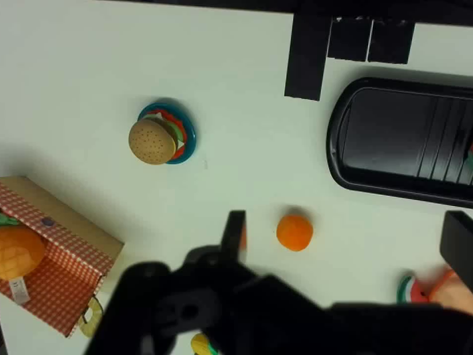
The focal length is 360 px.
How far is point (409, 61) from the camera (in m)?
0.462
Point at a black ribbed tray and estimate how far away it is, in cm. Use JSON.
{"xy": [406, 126], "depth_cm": 48.9}
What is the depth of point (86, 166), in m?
0.622
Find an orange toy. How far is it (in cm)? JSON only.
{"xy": [295, 230], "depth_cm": 54.2}
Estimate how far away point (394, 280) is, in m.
0.581
